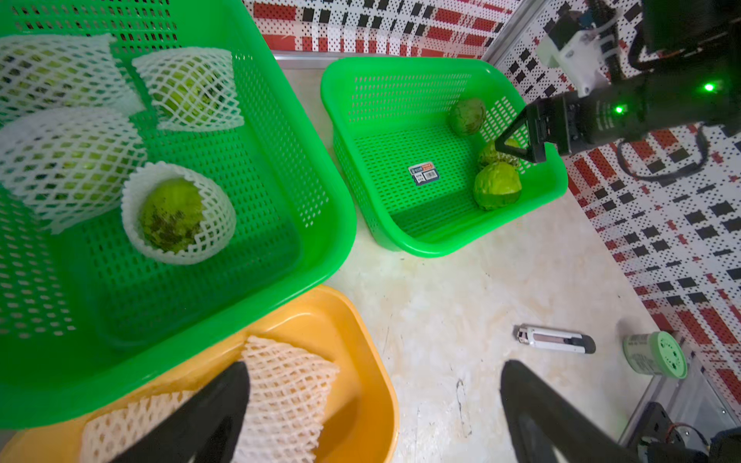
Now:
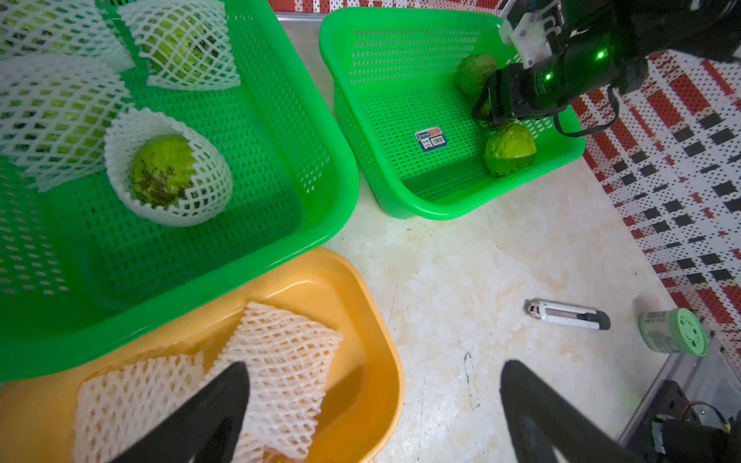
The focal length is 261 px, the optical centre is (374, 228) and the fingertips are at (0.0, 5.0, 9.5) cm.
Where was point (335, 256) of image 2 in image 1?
[333, 291]
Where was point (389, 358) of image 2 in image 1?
[384, 388]
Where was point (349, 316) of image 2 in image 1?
[345, 347]
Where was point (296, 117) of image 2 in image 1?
[297, 158]
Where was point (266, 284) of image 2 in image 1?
[266, 317]
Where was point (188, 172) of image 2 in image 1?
[196, 216]
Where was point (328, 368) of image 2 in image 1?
[325, 400]
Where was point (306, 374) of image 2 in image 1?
[304, 407]
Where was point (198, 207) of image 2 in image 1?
[205, 249]
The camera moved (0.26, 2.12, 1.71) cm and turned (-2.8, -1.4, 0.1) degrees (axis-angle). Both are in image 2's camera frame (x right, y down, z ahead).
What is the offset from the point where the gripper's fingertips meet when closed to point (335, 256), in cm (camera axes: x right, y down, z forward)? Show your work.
Same point in image 1: (333, 291)
Lens distortion: small, but non-square pixels can throw off triangulation
Depth ~ 23.8 cm
Right of the camera ~ -3.5 cm
Down from the camera ~ 2.4 cm
From the fingertips = (right, down, depth) - fingertips = (-3.5, 2.4, 23.8) - (0.0, 5.0, 9.5) = (-3.5, -2.6, 14.3) cm
Between the fingers? no
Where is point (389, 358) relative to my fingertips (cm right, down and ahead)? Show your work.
Same point in image 1: (384, 388)
Lens distortion: small, but non-square pixels can throw off triangulation
Depth ~ 23.3 cm
Right of the camera ~ 1.4 cm
Down from the camera ~ 10.8 cm
From the fingertips = (right, down, depth) - fingertips = (1.4, 10.8, 23.3) - (0.0, 5.0, 9.5) = (1.4, 5.8, 13.8) cm
Between the fingers? no
